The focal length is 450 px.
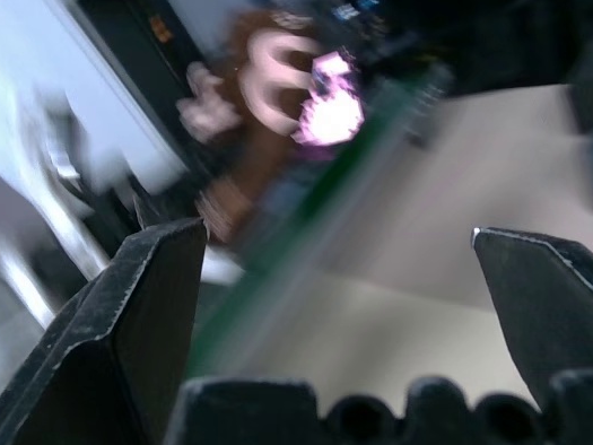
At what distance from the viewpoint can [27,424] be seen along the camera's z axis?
0.053m

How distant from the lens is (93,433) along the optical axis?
6.2cm

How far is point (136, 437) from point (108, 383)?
0.012m

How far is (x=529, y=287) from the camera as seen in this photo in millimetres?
81

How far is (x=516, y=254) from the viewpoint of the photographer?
0.085m

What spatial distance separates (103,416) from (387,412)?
4.0cm

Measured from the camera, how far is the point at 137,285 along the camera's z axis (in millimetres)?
66

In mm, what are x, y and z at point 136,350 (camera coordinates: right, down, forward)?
(-23, 18, 64)

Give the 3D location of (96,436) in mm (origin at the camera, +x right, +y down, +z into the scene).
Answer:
(-28, 30, 63)

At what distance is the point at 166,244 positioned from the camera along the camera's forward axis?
78 mm

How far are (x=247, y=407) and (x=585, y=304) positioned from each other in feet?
0.173

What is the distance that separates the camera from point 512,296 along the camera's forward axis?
0.088 metres

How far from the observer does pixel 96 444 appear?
6.3 cm

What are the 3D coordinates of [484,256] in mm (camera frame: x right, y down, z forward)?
(43, 8, 100)

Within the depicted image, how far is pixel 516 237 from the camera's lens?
8.6cm
